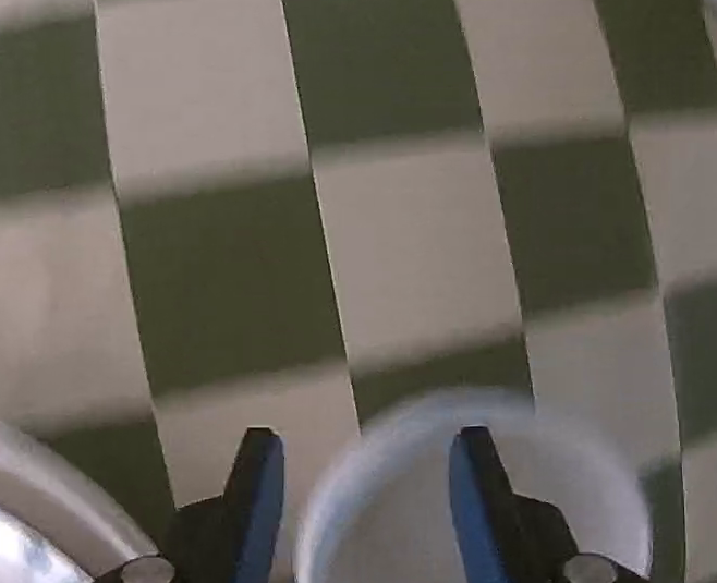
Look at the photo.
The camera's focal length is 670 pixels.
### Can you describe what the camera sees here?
The camera looks down on a green and cream checkered surface. Two gripper fingers with blue inner sides reach in from the bottom edge, with a blurry, pale round-rimmed object below them. Another rounded, pale-rimmed object is partly visible in the lower left corner.

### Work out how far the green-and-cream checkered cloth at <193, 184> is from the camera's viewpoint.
25.0 centimetres

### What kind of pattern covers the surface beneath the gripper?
It has a checkered pattern of alternating dark and light blocks.

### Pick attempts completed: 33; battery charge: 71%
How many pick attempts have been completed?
33 pick attempts have been completed.

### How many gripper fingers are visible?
Two gripper fingers are visible.

